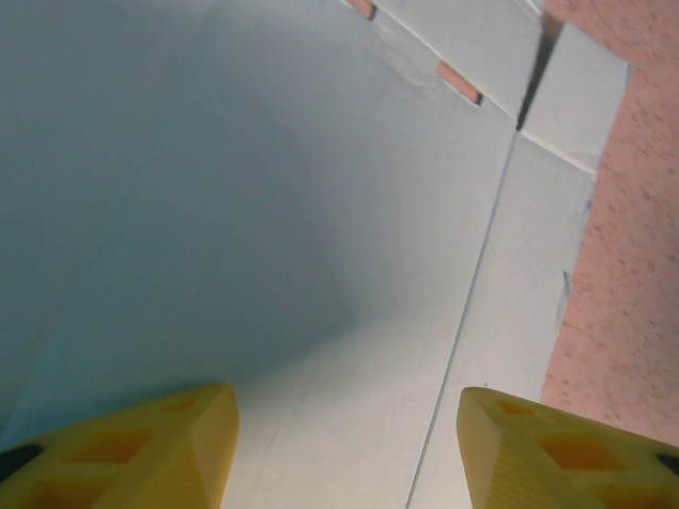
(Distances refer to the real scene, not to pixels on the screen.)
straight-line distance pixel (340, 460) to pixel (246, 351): 1.6 inches
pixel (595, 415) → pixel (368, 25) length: 6.6 inches
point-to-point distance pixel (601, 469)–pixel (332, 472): 2.7 inches
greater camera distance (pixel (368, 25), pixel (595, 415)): pixel (595, 415)
